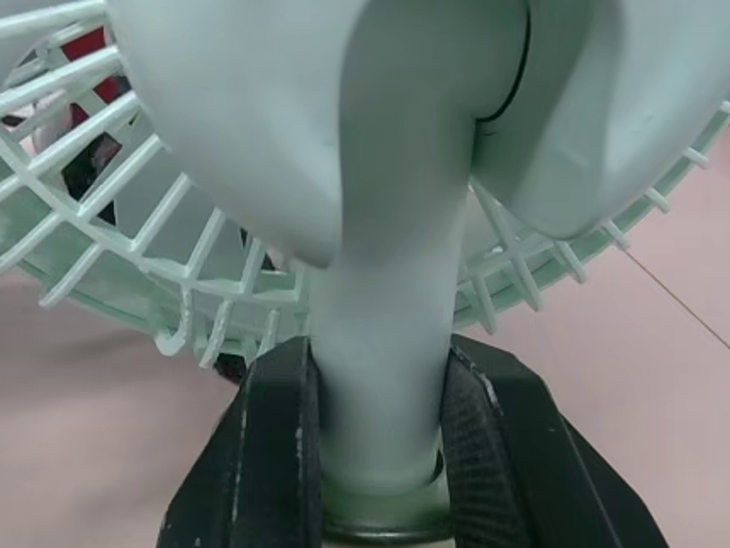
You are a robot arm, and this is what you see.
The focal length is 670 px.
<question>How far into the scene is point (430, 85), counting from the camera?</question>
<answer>64 millimetres</answer>
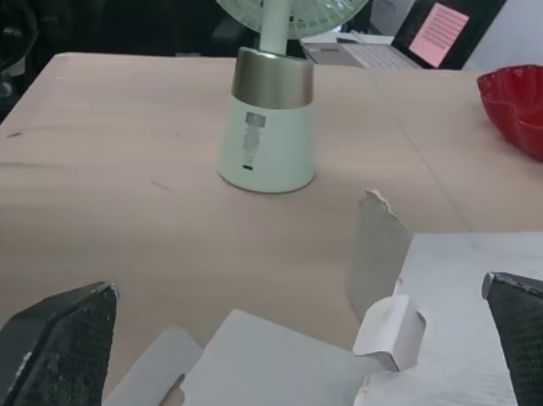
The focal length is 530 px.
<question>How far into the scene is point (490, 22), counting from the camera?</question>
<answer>822 millimetres</answer>
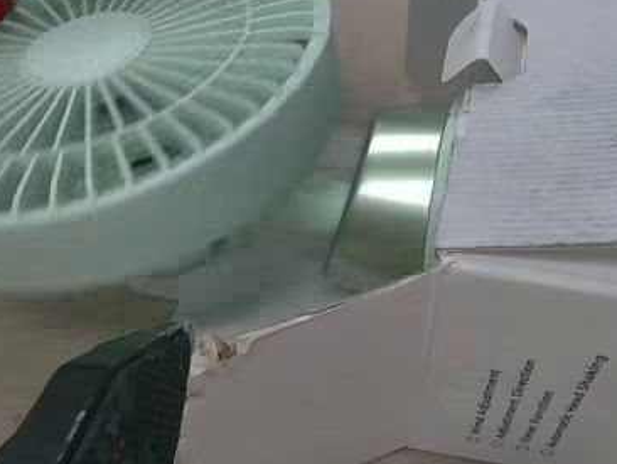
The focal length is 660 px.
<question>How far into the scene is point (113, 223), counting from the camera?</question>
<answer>160 millimetres</answer>
